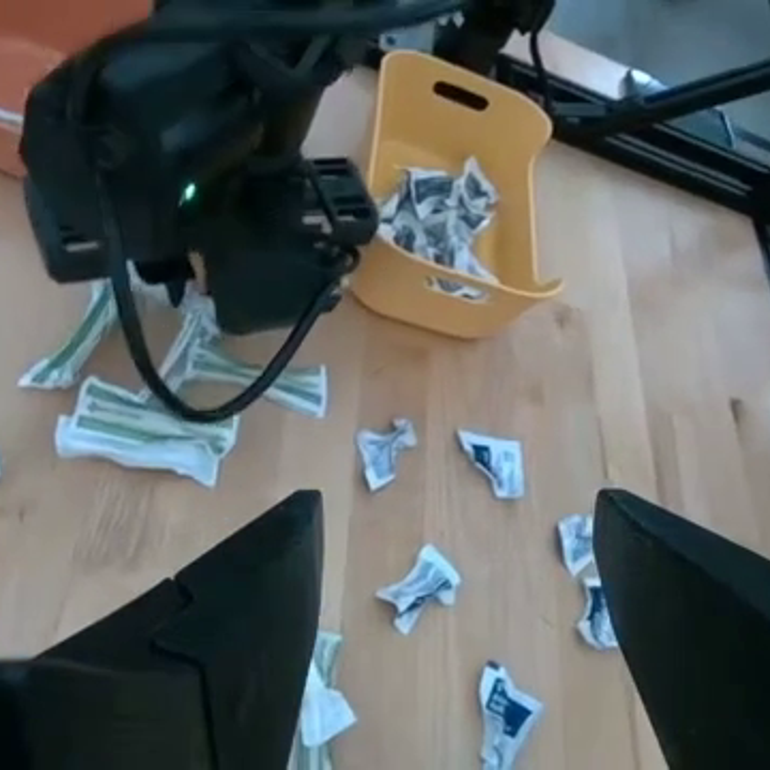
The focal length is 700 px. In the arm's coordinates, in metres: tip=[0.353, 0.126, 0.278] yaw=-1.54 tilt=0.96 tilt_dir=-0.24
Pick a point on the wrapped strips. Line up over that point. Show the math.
Wrapped strips: pixel (148, 418)
Spot straight below the gripper: (210, 724)
Gap right in the picture ≈ -0.056 m
Gap up in the picture ≈ 0.146 m
Picture right, in the arm's axes = (cos(yaw), sin(yaw)) = (cos(-1.54), sin(-1.54)) = (0.031, -1.000)
Picture up, in the arm's axes = (-sin(yaw), cos(yaw)) = (1.000, 0.031)
Move = gap right · picture right + gap up · picture up = -0.056 · (0.031, -1.000) + 0.146 · (1.000, 0.031) = (0.144, 0.061) m
Goal = tip + move = (0.353, 0.126) + (0.144, 0.061) = (0.497, 0.187) m
Distance to move = √(0.144² + 0.061²) = 0.156 m
Lined up to begin with (within 0.02 m)? 0.156 ≥ 0.02, so no
